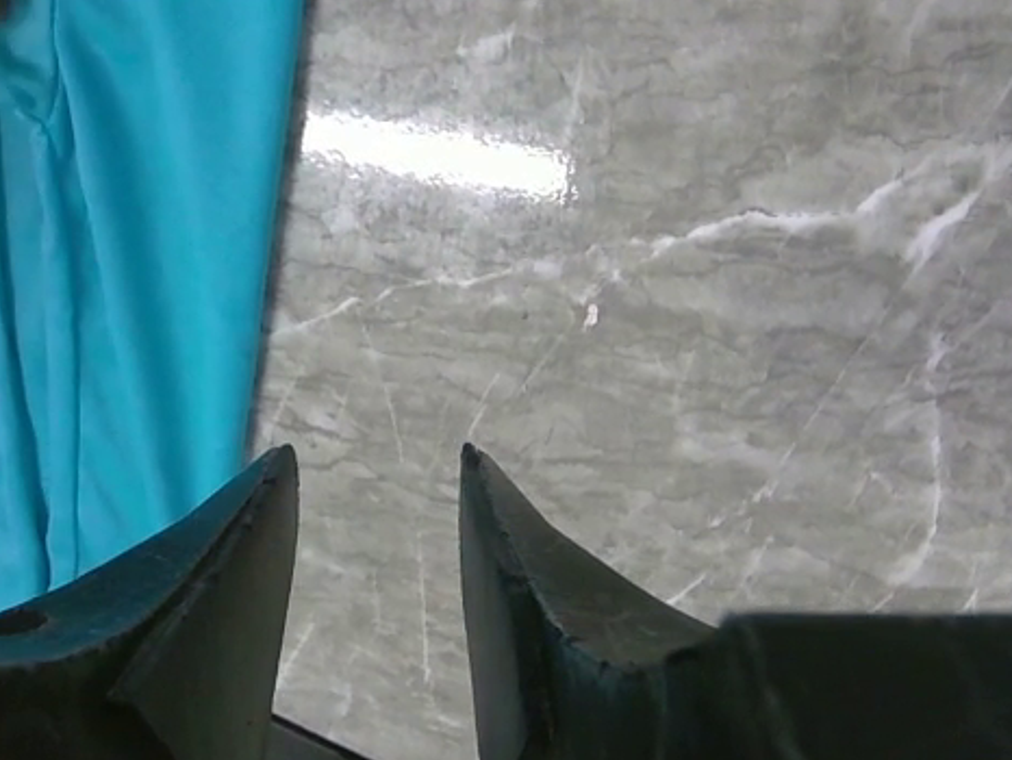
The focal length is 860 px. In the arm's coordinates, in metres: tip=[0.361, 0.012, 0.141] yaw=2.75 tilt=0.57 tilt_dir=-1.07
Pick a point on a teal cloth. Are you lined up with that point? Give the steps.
Teal cloth: pixel (68, 170)
Where the gripper would land: (589, 227)
Gap right in the picture ~ -0.200 m
Gap up in the picture ~ -0.009 m (as if seen from straight overhead; perspective puts the point's pixel above the landing spot)
Picture right, in the arm's axes = (cos(yaw), sin(yaw)) = (cos(2.75), sin(2.75)) = (-0.924, 0.382)
Picture up, in the arm's axes = (-sin(yaw), cos(yaw)) = (-0.382, -0.924)
Move = gap right * picture right + gap up * picture up = -0.200 * (-0.924, 0.382) + (-0.009) * (-0.382, -0.924) = (0.188, -0.068) m
New position = tip + move = (0.361, 0.012) + (0.188, -0.068) = (0.549, -0.056) m
Distance to move = sqrt(0.188**2 + (-0.068)**2) = 0.200 m
Lined up (within 0.02 m)? 0.200 >= 0.02, so no
